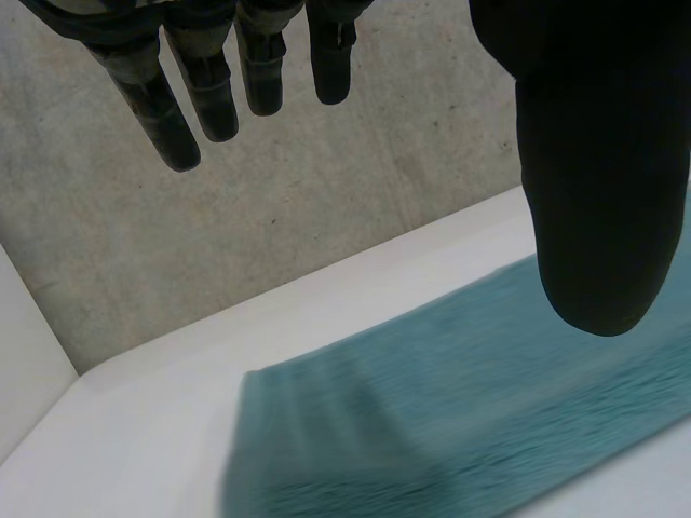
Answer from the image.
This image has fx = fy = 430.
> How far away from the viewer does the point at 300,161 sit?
The depth of the point at 300,161 is 26.0 inches.
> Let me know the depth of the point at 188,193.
The estimated depth of the point at 188,193 from the camera is 24.8 inches.
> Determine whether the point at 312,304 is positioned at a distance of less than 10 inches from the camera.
no
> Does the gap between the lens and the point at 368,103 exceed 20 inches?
yes
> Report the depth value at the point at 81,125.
From the lens, the point at 81,125 is about 23.0 inches away.
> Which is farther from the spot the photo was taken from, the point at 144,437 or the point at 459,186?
Of the point at 144,437 and the point at 459,186, the one with the larger depth is the point at 459,186.
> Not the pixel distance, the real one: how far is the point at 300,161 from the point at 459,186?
From the point at 300,161 to the point at 459,186 it is 10.8 inches.
